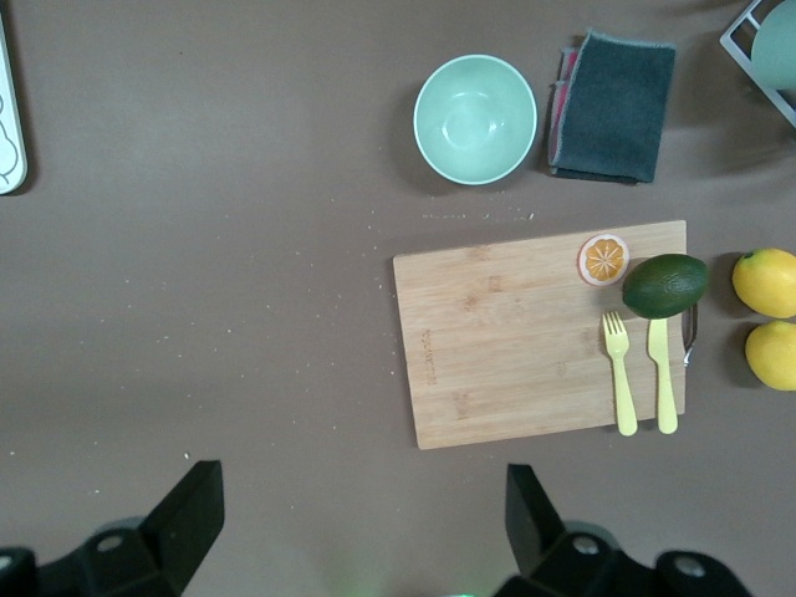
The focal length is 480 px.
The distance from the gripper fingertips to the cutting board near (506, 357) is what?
41.8 centimetres
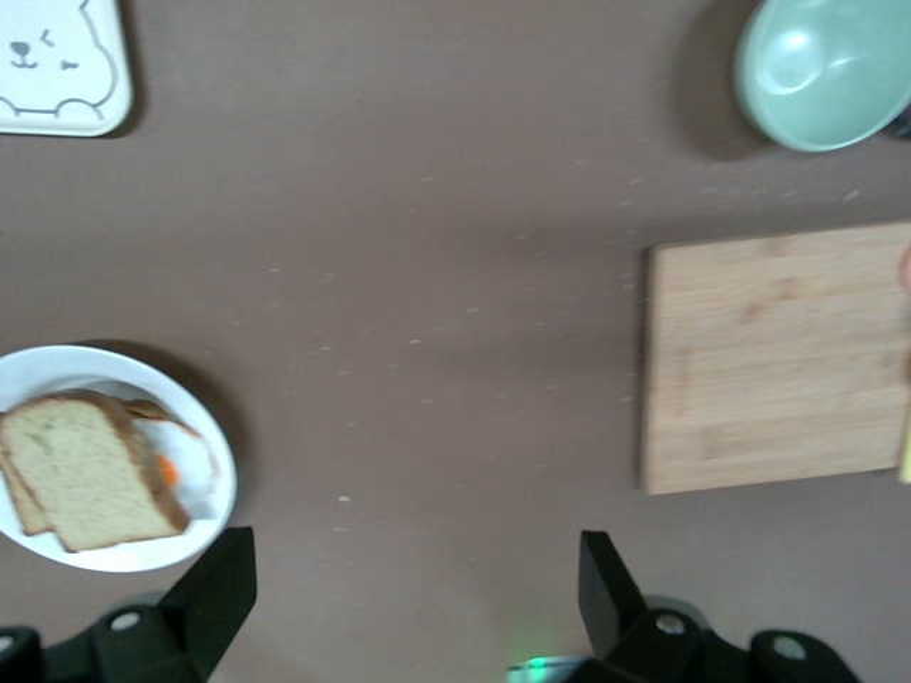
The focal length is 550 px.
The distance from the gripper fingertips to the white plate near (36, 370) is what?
42.7 centimetres
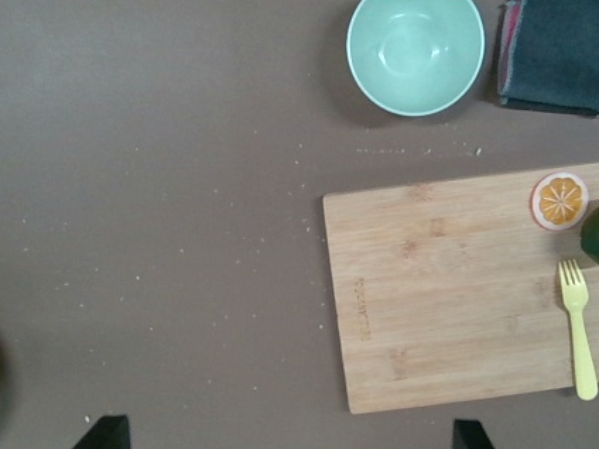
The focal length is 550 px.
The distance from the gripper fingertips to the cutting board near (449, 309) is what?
42.0 centimetres
